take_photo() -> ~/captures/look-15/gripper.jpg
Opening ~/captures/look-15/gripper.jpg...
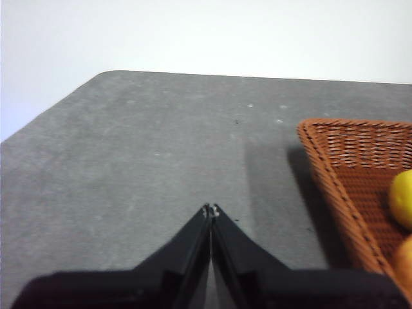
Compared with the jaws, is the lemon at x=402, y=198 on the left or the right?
Right.
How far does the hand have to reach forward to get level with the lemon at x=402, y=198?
5.0 in.
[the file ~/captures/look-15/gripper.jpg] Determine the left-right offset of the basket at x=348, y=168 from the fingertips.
6.9 in right.
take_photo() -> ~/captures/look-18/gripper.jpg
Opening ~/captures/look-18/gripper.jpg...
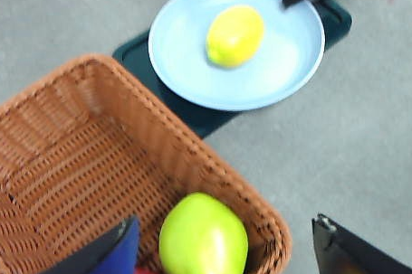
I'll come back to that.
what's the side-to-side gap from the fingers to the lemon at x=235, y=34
0.3 in right.
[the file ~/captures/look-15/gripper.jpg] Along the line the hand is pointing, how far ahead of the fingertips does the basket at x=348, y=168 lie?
9.2 in.
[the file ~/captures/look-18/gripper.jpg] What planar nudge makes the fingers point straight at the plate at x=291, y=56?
3.0 in right and 0.1 in up.
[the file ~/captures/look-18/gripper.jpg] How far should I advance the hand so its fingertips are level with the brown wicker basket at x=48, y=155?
11.2 in.
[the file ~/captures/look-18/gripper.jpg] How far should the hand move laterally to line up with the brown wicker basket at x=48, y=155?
7.3 in left.
